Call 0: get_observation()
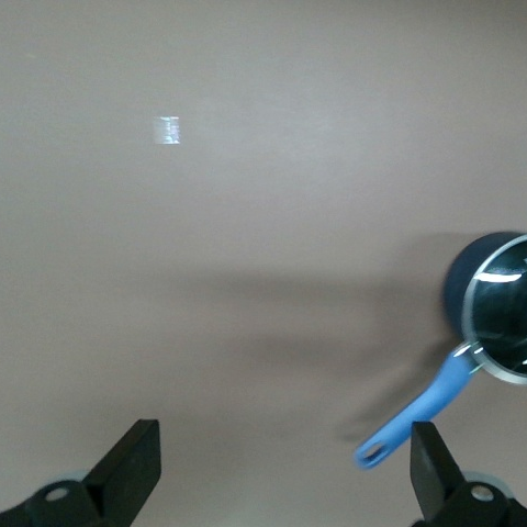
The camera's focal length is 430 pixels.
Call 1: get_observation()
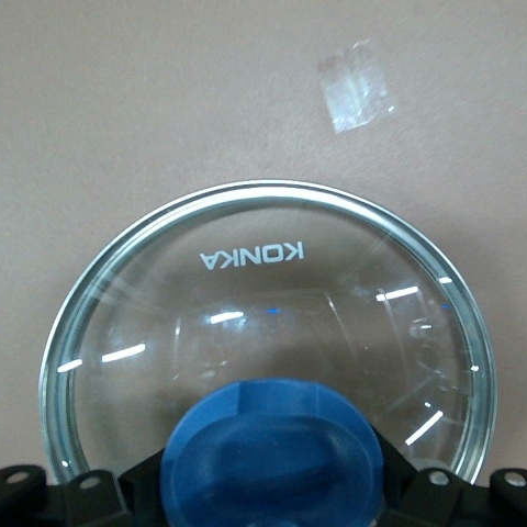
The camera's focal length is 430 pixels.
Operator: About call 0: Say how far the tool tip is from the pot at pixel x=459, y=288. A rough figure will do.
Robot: 0.35 m
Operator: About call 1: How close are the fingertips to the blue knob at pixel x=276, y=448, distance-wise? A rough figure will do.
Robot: 0.05 m
